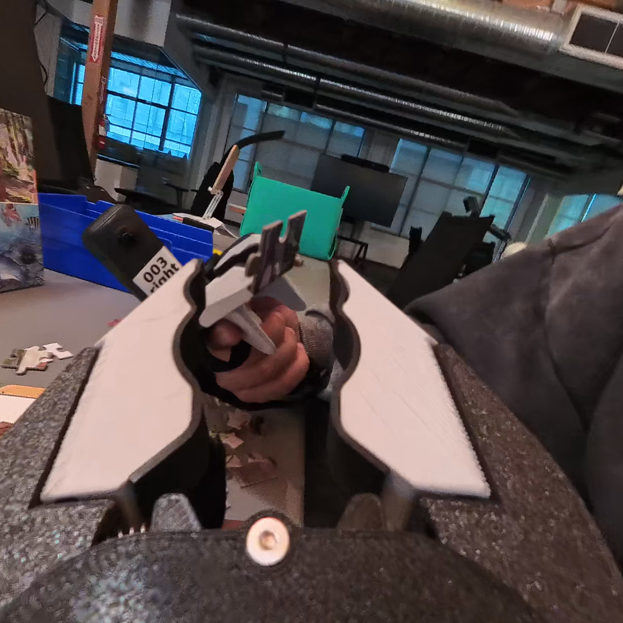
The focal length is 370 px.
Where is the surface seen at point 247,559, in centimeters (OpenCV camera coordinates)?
(-0.9, 3.3, 5.0)

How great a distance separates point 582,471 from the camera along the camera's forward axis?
329 millimetres

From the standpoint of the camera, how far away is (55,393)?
7.4 cm

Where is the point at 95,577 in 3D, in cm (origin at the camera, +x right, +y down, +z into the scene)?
(-2.8, 3.4, 4.6)

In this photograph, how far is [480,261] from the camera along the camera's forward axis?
3.123m

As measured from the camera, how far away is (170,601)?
0.149 feet

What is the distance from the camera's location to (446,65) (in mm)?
4470

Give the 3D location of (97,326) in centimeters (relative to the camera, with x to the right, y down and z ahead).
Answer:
(-26.1, 1.6, 42.4)

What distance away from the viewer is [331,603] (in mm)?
48

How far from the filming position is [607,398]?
313 millimetres

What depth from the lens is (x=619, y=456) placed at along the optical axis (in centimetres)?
29.5

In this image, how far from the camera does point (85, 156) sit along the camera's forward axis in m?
1.539
